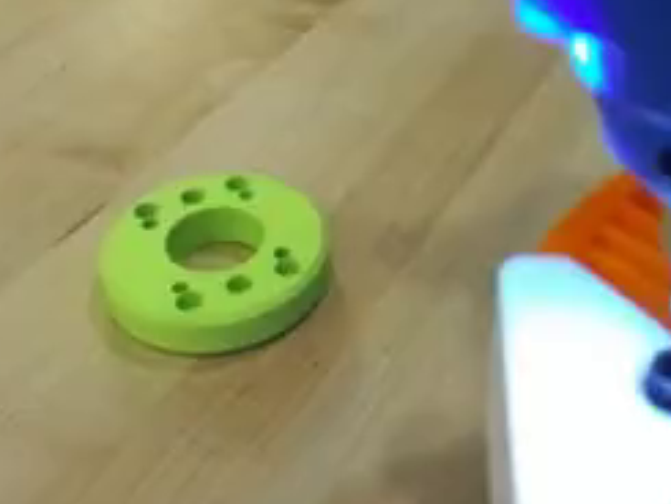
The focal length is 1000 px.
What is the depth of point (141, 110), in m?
0.50
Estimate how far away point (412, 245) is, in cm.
42.5
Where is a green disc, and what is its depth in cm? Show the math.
Position in the image: (201, 308)
Edges: (99, 277), (325, 252)
Size in pixels = √((325 - 99)² + (277 - 252)²) = 227 px
True size ≈ 8.5 cm
Distance = focal length · true size / size in pixels = 1000 · 8.5 / 227 = 37.4 cm
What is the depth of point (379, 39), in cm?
56.2
